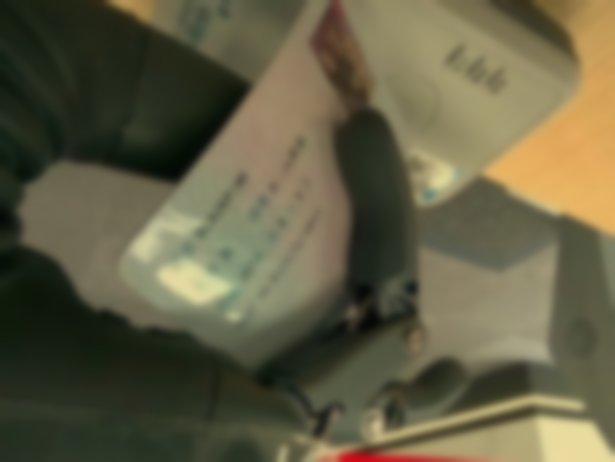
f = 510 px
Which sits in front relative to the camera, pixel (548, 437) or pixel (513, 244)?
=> pixel (513, 244)
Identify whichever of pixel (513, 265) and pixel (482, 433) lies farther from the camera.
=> pixel (482, 433)
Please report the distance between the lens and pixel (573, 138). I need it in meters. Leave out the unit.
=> 0.23
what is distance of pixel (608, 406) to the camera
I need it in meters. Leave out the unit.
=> 1.01
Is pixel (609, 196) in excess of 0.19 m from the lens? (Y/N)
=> Y
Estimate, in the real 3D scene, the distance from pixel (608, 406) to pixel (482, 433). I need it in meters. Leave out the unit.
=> 2.19
